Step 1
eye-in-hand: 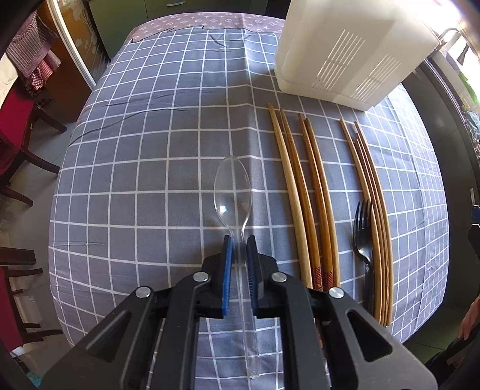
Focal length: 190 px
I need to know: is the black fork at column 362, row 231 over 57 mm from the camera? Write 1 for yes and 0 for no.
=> 1
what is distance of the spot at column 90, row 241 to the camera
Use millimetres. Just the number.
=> 116
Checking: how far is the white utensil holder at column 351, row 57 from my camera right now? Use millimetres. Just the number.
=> 105
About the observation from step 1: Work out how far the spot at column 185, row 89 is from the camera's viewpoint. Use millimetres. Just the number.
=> 159
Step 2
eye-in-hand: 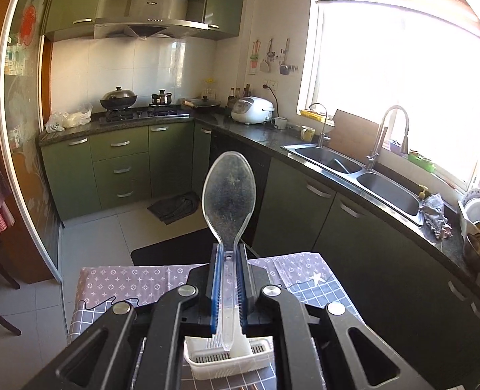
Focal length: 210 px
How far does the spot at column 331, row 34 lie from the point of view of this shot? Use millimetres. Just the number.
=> 1140
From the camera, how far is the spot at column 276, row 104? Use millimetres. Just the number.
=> 1618
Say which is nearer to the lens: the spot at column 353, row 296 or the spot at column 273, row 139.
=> spot at column 353, row 296
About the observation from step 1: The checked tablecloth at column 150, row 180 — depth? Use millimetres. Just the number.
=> 134
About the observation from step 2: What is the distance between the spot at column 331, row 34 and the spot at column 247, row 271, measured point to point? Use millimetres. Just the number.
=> 1804
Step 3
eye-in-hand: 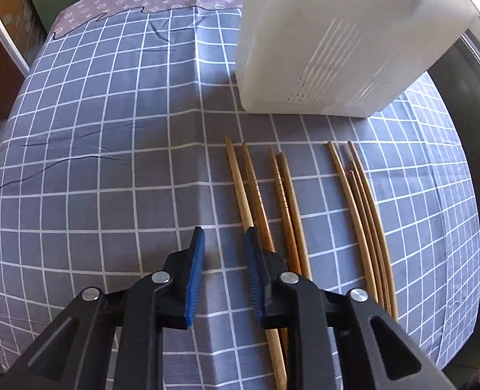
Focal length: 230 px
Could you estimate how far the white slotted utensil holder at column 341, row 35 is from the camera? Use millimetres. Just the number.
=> 88
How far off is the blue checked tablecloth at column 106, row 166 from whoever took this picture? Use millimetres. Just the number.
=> 137
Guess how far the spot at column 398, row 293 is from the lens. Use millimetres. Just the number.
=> 151
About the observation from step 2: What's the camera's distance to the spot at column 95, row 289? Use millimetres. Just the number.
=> 330
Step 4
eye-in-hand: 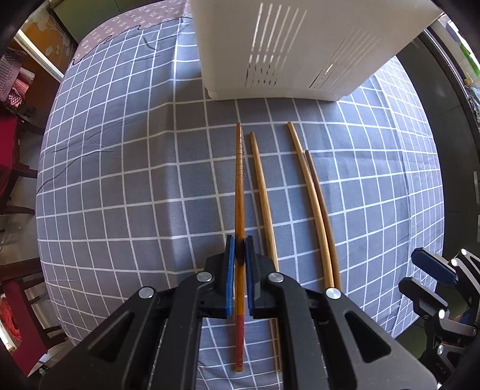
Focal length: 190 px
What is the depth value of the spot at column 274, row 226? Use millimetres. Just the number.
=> 137
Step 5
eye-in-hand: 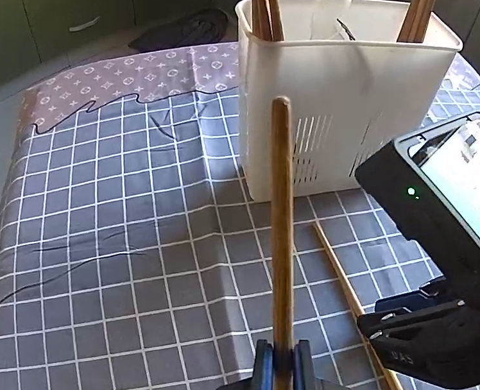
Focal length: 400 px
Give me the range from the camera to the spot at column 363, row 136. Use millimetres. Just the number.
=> 283
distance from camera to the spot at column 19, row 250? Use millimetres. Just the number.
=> 306
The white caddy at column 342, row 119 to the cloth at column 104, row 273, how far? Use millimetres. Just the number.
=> 211
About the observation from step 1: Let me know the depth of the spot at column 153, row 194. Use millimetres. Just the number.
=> 132
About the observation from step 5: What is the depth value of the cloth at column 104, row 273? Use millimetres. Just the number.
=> 295
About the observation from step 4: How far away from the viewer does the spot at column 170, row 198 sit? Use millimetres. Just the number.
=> 133
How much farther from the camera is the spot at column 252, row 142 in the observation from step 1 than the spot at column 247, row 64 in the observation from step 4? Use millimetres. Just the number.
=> 55
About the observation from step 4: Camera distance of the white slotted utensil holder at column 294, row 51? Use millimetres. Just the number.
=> 82
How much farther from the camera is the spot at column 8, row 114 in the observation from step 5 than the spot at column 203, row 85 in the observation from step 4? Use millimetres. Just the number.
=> 1369
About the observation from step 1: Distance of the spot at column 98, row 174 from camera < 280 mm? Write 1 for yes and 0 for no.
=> 1
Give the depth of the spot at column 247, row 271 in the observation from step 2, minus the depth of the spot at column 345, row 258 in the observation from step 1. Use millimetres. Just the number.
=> -44
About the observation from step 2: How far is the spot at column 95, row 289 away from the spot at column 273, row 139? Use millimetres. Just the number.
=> 1149
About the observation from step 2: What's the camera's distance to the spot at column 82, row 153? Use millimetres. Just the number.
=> 1166
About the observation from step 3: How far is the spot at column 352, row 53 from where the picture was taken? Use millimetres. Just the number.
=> 101
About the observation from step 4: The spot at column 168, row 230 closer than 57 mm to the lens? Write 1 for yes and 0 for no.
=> 0
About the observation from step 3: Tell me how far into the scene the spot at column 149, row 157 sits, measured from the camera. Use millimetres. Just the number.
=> 144
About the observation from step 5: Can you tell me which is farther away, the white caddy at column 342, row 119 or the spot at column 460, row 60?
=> spot at column 460, row 60
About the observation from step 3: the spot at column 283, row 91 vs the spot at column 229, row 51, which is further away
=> spot at column 229, row 51
